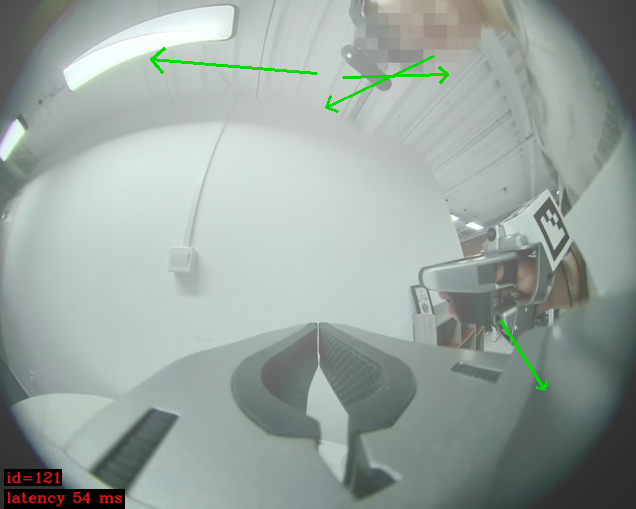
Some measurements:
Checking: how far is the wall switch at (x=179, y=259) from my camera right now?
approximately 15.7 inches
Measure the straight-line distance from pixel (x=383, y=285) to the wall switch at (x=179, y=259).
approximately 33.3 inches
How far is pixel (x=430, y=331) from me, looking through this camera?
approximately 23.2 inches
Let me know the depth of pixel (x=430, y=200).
approximately 44.2 inches
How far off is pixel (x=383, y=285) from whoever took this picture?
approximately 27.2 inches
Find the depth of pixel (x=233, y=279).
approximately 19.1 inches
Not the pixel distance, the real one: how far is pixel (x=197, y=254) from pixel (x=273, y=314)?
approximately 13.9 inches
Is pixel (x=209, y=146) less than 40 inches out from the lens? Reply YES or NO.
YES
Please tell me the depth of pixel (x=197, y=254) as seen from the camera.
approximately 18.1 inches
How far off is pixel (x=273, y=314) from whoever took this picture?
approximately 19.7 inches
